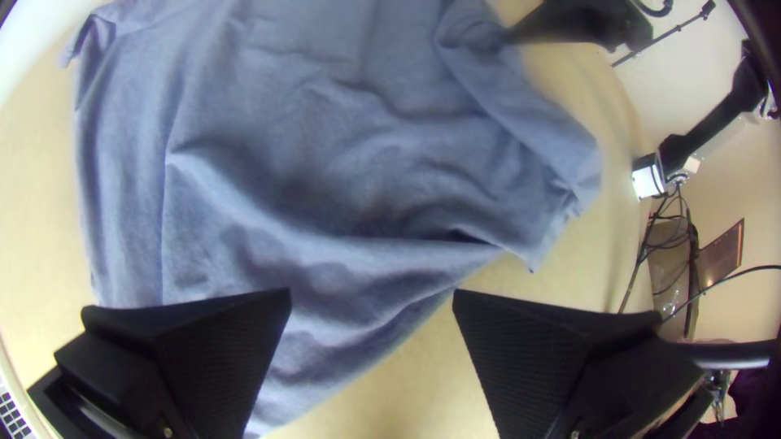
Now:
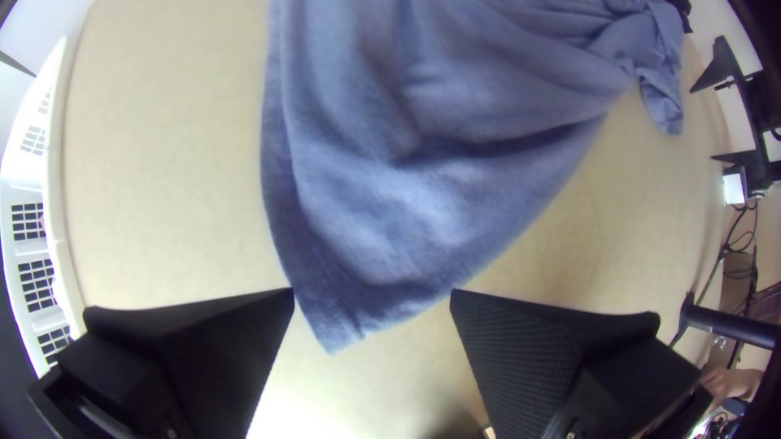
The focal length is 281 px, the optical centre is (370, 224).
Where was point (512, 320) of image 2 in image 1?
on the gripper
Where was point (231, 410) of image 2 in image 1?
on the gripper
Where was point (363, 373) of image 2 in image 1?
out of view
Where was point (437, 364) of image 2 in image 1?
out of view
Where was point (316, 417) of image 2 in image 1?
out of view
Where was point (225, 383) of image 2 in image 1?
on the gripper
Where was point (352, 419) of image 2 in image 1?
out of view
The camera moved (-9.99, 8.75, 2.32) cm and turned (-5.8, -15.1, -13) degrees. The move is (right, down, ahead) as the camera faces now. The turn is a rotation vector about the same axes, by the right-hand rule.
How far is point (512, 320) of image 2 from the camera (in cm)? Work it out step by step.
Match in image 1: it moves with the camera, so can't triangulate
Depth by eye ≈ 6.8 cm
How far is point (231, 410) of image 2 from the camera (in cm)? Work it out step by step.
Match in image 1: it moves with the camera, so can't triangulate
Depth by eye ≈ 6.1 cm
